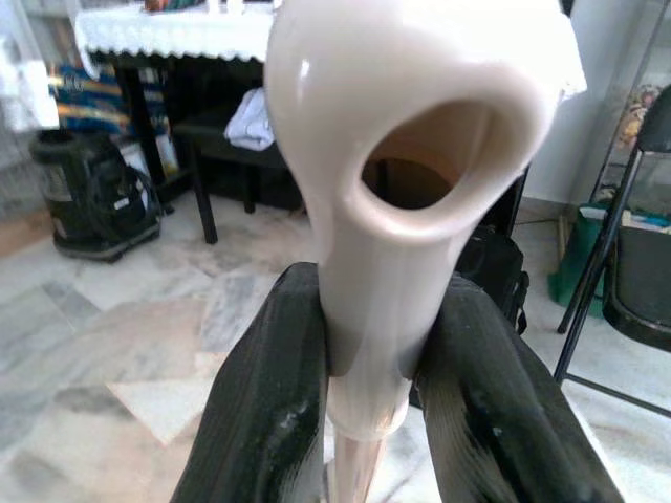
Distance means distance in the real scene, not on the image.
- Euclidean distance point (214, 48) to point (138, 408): 0.964 m
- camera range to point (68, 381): 1.059 m
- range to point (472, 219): 0.059 m
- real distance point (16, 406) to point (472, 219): 1.284 m
